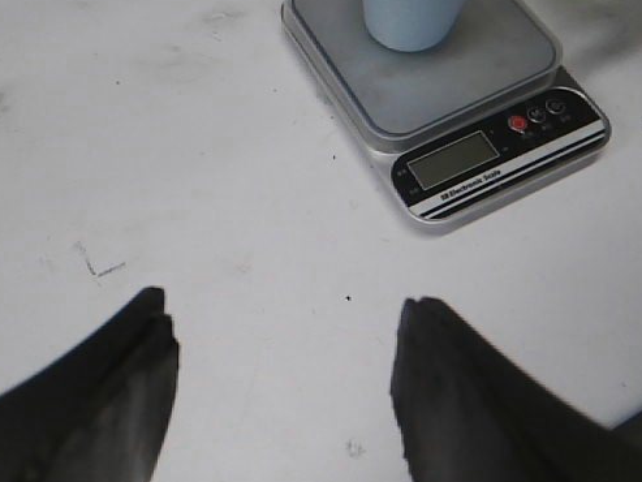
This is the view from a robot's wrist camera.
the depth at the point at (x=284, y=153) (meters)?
0.418 meters
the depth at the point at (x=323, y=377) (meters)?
0.361 meters
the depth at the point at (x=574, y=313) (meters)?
0.377 meters
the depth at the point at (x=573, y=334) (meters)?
0.372 meters
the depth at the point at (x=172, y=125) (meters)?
0.427 meters
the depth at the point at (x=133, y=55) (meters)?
0.451 meters
